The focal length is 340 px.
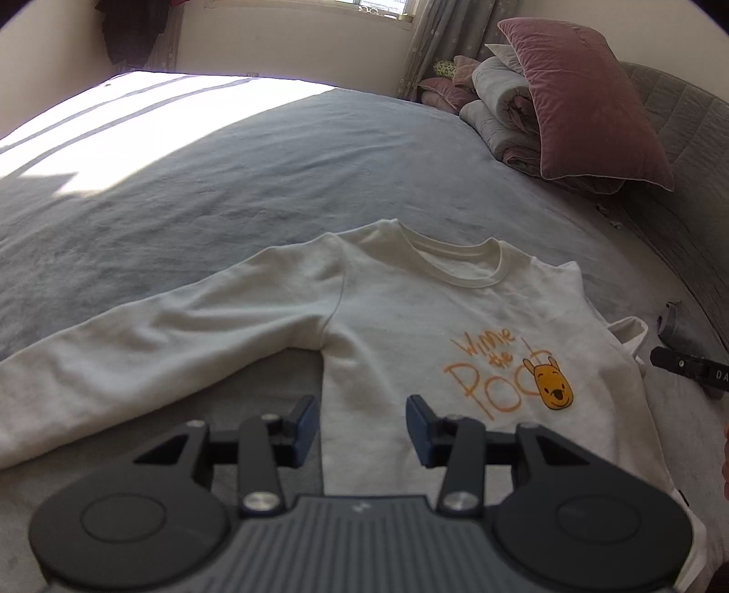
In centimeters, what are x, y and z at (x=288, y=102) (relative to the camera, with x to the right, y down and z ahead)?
(-20.5, -61.6, 80.1)

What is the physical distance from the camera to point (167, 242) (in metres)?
0.296

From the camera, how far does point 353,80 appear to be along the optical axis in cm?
193.3

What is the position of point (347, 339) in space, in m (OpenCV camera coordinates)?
(-0.010, 0.013, 0.247)

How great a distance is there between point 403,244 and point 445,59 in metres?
2.223

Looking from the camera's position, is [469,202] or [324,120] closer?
[469,202]

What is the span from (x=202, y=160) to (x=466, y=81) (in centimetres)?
155.7

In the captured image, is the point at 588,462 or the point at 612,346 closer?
the point at 588,462

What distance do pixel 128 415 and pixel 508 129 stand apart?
1109 mm

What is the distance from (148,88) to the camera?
0.799 meters

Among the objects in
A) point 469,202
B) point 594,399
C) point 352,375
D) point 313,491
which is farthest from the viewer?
point 469,202

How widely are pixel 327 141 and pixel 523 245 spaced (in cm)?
41.2

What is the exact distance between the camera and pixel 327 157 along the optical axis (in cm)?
53.0

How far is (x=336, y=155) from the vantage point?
54.4 centimetres

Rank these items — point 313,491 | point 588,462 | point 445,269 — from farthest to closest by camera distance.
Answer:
point 445,269 → point 313,491 → point 588,462

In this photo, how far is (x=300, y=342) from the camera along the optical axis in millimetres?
246

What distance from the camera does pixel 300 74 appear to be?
1875 mm

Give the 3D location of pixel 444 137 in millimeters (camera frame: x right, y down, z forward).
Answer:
(245, -542, 879)

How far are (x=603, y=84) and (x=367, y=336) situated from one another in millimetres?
965

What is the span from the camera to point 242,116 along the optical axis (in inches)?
24.98

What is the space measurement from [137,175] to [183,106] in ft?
1.509

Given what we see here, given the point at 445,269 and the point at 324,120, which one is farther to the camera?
the point at 324,120

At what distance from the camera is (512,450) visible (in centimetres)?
8.7
